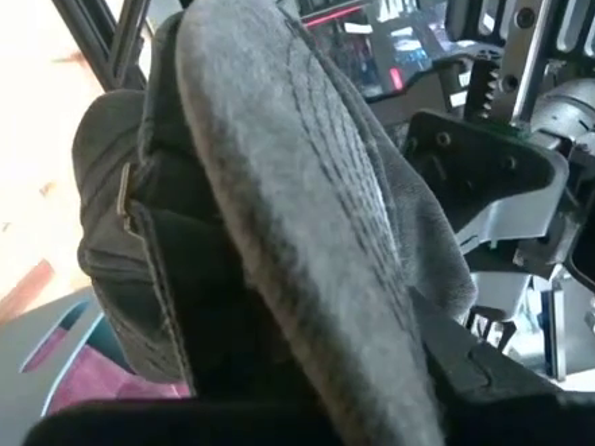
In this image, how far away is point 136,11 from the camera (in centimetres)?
49.1

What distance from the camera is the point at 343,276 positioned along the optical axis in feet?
0.200

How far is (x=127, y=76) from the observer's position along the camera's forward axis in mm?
541

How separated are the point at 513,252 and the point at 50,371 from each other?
0.745ft

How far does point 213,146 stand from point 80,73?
513mm

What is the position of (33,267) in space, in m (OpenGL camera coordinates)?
(-0.210, -0.036, -0.373)

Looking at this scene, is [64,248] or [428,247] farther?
[64,248]

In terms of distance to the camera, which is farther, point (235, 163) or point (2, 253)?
point (2, 253)

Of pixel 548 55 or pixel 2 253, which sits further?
pixel 2 253

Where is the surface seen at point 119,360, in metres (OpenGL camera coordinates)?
(-0.131, -0.103, -0.339)

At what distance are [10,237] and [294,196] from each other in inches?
14.61

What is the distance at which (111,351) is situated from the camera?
34.3 centimetres

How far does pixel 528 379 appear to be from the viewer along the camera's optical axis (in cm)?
5.9

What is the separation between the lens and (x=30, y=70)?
43.2 cm

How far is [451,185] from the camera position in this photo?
0.486 feet

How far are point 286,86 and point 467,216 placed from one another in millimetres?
85

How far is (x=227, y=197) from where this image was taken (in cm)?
6.0
